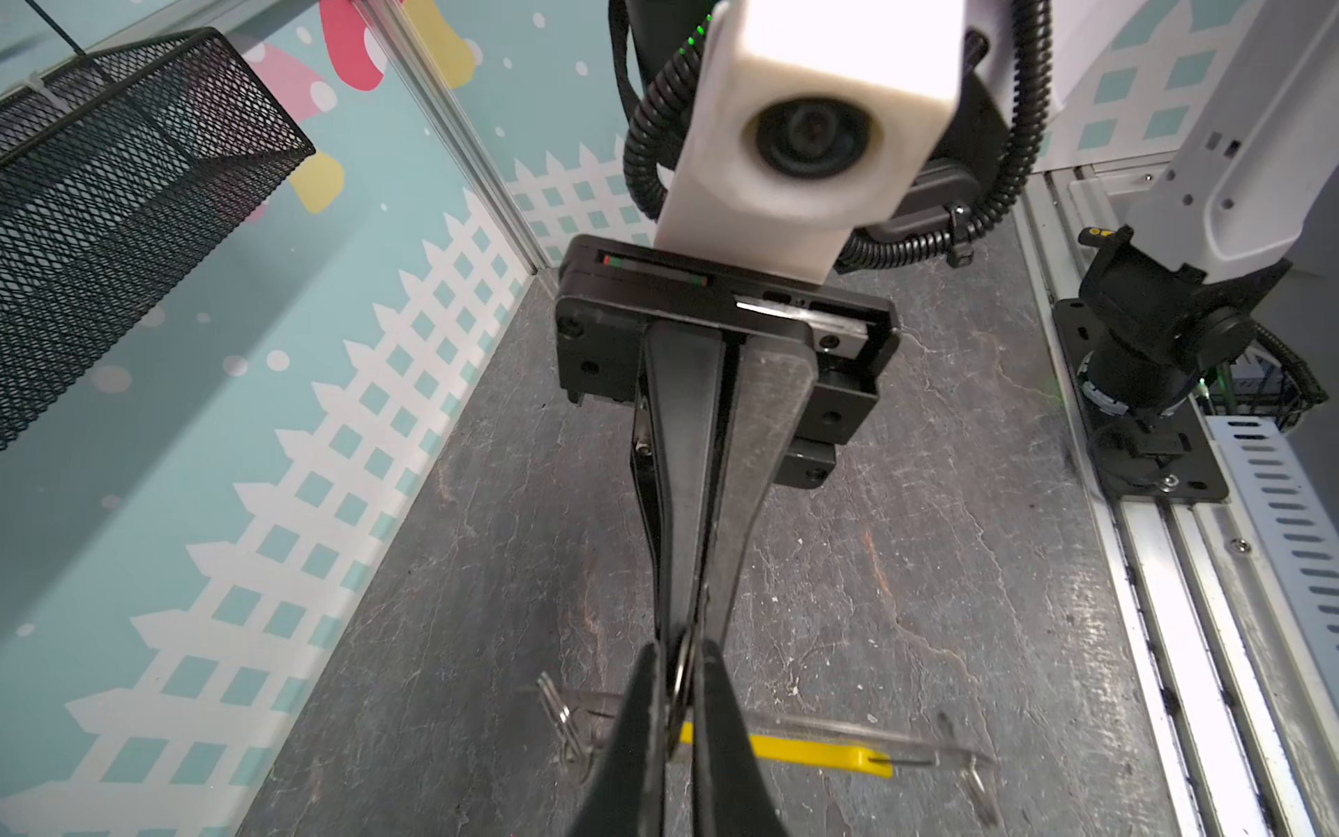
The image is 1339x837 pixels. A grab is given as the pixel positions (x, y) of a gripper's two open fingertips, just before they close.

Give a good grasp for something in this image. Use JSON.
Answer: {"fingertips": [[827, 708], [831, 810]]}

